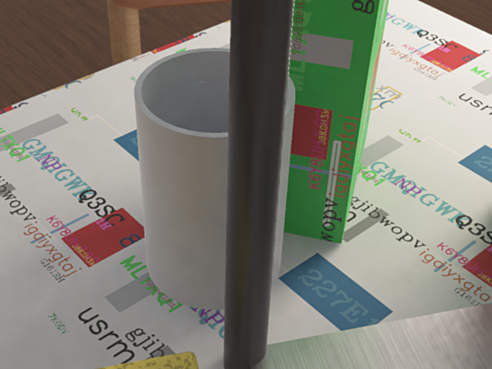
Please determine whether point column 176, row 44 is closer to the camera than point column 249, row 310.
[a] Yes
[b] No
[b] No
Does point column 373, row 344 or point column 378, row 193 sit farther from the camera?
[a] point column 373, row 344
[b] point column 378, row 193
[b] point column 378, row 193
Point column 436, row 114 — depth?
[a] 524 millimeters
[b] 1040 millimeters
[a] 524 millimeters
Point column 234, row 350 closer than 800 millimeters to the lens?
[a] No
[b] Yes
[b] Yes
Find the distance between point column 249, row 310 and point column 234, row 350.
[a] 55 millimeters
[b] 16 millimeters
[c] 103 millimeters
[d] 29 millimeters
[d] 29 millimeters
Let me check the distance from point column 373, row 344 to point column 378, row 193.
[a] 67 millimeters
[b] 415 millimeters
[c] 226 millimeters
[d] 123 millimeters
[d] 123 millimeters
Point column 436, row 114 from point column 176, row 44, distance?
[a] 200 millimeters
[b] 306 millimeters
[a] 200 millimeters
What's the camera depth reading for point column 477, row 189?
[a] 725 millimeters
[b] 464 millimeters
[b] 464 millimeters
